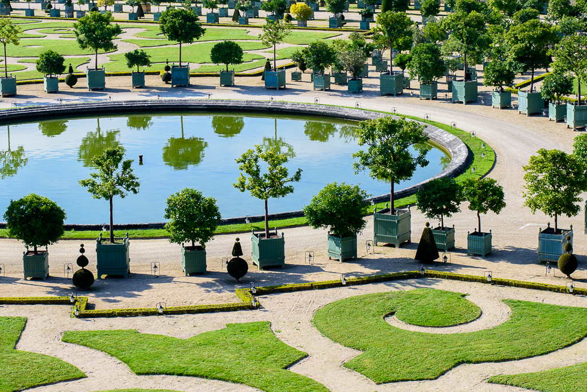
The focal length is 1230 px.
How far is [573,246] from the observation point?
122 ft

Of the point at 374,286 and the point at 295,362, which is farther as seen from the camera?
the point at 374,286

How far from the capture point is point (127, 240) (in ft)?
118

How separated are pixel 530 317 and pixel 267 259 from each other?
26.9 ft

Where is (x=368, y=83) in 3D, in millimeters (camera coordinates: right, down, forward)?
(3849, -5724, 63065)

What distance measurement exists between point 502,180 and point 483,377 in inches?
676

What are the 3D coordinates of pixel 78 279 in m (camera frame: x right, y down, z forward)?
(-5.91, 2.31, 33.87)

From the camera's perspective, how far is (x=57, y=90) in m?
62.0

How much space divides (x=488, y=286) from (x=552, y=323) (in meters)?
3.35

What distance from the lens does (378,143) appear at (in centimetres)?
3854

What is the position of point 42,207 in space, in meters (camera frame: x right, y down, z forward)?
(-7.07, 0.34, 34.56)

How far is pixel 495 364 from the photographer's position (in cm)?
2842

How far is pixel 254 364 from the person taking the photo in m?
28.4

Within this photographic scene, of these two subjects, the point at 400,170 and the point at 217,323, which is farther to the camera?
the point at 400,170

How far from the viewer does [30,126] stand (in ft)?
186

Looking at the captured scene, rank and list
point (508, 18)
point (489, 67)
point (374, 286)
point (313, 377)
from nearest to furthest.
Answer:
point (313, 377)
point (374, 286)
point (489, 67)
point (508, 18)

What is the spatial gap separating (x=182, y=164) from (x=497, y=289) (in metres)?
18.8

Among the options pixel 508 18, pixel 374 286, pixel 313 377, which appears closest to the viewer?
pixel 313 377

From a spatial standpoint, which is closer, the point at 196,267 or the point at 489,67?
the point at 196,267

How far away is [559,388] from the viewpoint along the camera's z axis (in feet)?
87.8

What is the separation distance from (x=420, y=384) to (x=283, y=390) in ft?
10.1

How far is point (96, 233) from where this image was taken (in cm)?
3886

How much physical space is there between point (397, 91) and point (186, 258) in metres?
27.5
